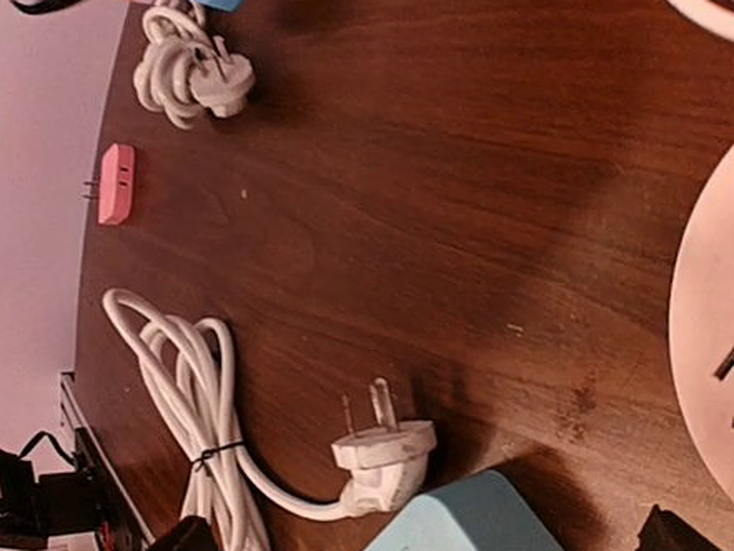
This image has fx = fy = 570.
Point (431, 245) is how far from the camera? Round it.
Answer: Around 20 cm
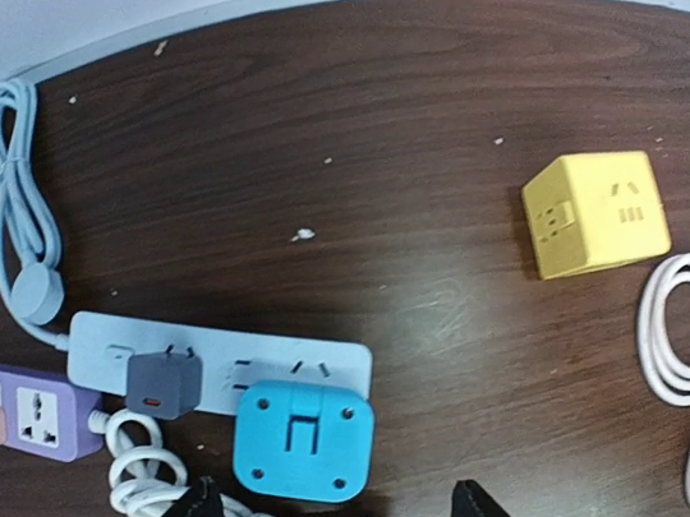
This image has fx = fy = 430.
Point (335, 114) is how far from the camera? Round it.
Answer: Around 26 cm
